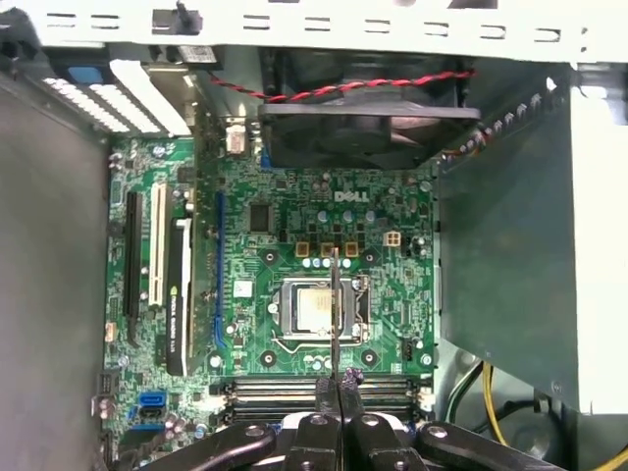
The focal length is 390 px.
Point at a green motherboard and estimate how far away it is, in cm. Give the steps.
Location: (258, 228)
Opposite edges: (107, 288), (432, 288)
Span in the image = 432 − 107 = 325 px
Actual span ≈ 24.3 cm
Depth = focal length × actual span ÷ span in the image = 390 × 24.3 ÷ 325 = 29.2 cm
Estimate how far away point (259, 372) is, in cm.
28.7
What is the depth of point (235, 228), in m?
0.29
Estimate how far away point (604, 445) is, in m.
0.27
